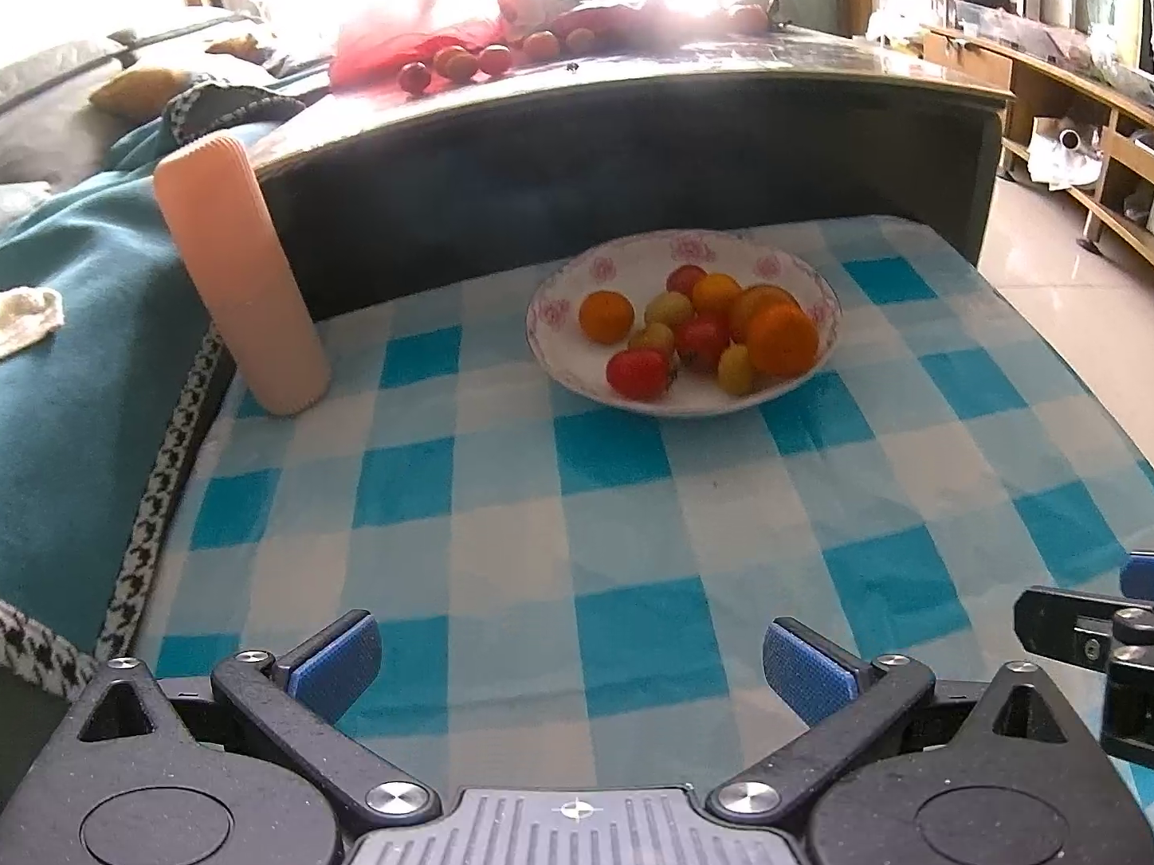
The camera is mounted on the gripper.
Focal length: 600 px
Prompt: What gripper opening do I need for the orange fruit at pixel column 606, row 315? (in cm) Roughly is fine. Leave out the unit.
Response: 3

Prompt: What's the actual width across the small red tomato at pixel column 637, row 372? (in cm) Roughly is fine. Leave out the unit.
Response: 3

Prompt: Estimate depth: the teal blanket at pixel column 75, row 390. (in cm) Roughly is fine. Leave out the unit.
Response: 23

